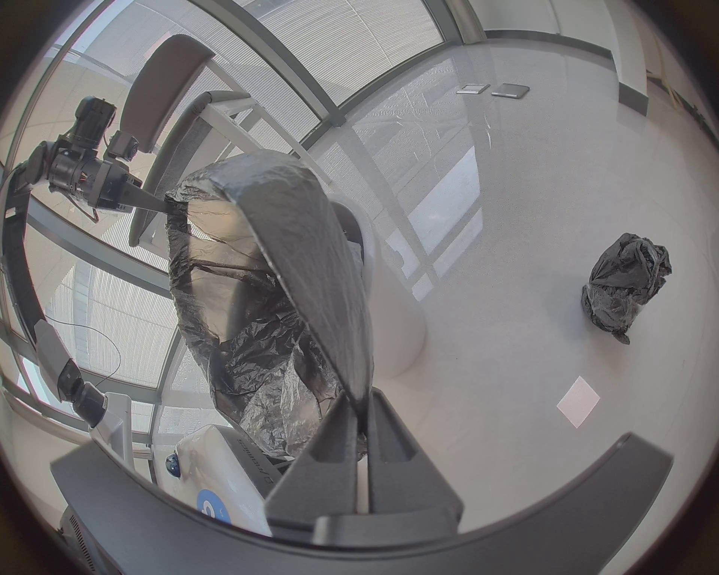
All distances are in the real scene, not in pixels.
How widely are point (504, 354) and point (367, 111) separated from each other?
4.123 feet

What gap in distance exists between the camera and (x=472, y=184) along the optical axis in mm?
367

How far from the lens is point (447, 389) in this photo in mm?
267

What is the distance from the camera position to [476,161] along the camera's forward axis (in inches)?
14.95

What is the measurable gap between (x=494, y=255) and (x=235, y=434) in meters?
0.53

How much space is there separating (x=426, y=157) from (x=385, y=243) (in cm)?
30.5

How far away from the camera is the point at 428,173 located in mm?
449

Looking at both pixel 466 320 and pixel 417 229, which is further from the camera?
pixel 417 229

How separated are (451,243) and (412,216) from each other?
0.397ft

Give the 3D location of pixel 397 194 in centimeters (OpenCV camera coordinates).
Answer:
(10.3, -25.0, 48.2)

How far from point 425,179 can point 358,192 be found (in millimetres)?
219

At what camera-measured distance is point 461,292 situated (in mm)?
310

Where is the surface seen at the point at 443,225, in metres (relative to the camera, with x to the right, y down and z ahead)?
(0.177, -0.130, 0.374)

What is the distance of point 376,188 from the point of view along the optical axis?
0.53m

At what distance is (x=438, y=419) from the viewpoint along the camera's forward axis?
0.835 ft

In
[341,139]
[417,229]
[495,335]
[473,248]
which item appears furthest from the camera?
[341,139]

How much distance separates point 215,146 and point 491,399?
58.7cm

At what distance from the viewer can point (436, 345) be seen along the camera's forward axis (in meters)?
0.30

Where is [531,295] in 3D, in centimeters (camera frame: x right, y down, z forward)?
(27.4, 1.3, 24.2)

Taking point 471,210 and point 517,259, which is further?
point 471,210

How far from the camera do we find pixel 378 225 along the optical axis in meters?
0.48

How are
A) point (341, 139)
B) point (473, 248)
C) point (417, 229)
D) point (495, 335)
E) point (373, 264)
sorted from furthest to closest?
point (341, 139) → point (417, 229) → point (473, 248) → point (495, 335) → point (373, 264)
